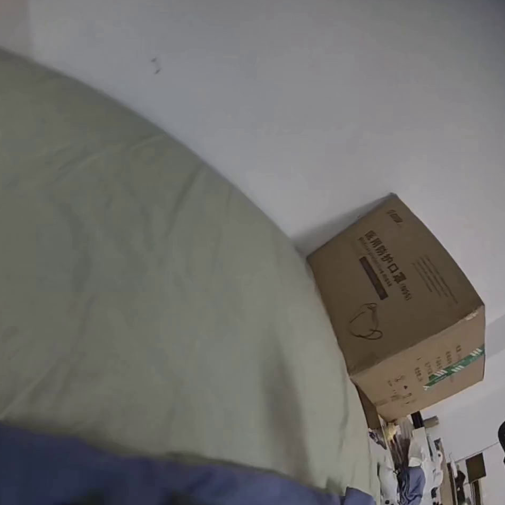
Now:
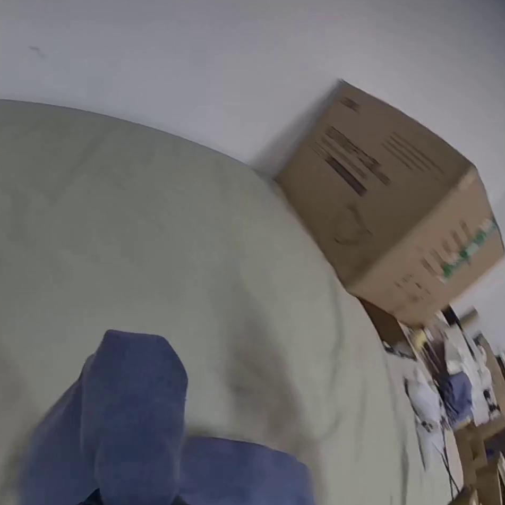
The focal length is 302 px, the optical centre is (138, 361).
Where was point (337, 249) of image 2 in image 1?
[349, 339]
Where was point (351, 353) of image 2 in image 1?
[349, 429]
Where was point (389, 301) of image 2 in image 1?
[377, 395]
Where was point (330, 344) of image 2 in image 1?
[338, 418]
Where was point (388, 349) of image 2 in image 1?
[371, 434]
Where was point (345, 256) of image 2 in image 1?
[355, 347]
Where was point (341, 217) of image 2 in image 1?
[359, 312]
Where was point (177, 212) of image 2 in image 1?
[253, 271]
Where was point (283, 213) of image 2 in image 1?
[313, 294]
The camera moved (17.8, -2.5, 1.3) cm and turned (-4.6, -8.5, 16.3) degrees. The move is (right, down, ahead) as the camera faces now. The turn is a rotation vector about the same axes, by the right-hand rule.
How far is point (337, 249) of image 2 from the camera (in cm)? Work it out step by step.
Same point in image 1: (349, 339)
Lens distortion: too large to triangulate
Depth by eye ≈ 67.9 cm
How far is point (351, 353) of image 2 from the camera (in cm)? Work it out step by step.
Same point in image 1: (349, 429)
Lens distortion: too large to triangulate
Depth by eye ≈ 49.7 cm
